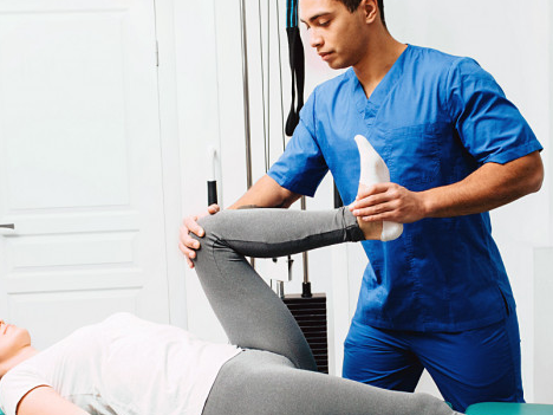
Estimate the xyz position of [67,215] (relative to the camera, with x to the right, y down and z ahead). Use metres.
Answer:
(-0.88, 0.04, 3.04)

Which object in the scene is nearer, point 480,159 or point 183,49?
point 480,159

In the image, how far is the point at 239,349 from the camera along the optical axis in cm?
153

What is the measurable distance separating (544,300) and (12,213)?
216 centimetres

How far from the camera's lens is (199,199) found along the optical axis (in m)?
2.83

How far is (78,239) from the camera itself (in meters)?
3.05

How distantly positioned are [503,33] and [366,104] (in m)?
1.13

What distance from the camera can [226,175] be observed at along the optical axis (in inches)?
106

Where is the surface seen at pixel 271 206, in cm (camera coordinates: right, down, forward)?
(-1, 0, 179)

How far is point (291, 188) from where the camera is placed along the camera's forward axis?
179 centimetres

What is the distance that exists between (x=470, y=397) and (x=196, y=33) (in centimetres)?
195

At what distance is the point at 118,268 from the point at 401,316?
1.75 meters

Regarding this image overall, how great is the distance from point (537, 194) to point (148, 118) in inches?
63.3

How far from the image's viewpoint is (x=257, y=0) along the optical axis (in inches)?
106

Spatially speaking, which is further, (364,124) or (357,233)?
(364,124)

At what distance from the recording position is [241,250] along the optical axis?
147cm

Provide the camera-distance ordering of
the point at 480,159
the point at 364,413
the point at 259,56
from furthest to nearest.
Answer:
1. the point at 259,56
2. the point at 480,159
3. the point at 364,413

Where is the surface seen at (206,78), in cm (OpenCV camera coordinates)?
(-27, -49, 270)

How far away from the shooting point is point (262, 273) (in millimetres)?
2154

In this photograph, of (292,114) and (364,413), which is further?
(292,114)

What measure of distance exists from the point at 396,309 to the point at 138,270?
66.9 inches

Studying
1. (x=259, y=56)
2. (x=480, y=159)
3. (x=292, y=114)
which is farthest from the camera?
(x=259, y=56)

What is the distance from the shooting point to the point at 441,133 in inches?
61.3
